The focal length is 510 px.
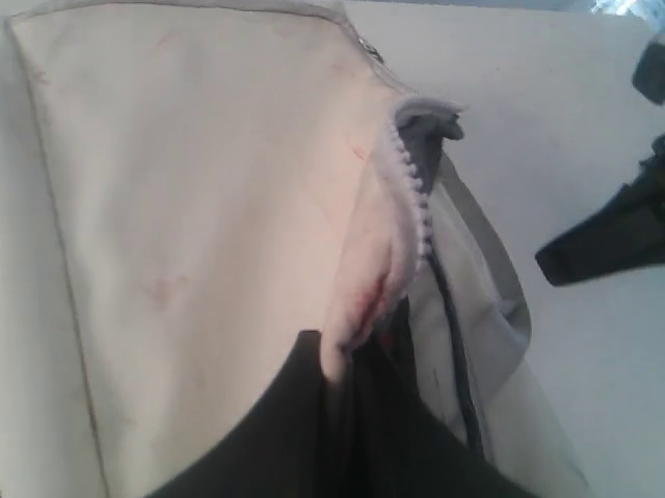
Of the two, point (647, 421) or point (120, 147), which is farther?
point (647, 421)

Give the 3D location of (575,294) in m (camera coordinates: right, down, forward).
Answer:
(0.214, 0.060, 0.452)

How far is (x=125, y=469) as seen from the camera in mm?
189

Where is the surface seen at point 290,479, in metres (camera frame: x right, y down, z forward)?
(-0.005, 0.031, 0.063)

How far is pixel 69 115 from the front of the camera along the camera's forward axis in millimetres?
258

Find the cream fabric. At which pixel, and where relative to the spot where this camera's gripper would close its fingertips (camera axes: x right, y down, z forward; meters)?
[188, 208], offset (-0.070, -0.041, 0.127)

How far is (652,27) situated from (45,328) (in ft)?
2.845

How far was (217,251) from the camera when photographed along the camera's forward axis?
23.6cm

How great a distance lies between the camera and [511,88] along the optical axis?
573 millimetres

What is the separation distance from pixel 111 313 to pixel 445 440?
17.5 centimetres

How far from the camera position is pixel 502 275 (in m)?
0.422

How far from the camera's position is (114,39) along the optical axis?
0.945 ft

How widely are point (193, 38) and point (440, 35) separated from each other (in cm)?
36.6

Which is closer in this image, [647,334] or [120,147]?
[120,147]

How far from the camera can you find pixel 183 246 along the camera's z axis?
23.5cm

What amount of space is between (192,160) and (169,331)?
0.298ft

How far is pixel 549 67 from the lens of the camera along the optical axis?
615 mm

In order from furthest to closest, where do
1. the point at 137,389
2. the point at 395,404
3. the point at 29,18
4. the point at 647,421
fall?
the point at 647,421 > the point at 29,18 > the point at 137,389 > the point at 395,404
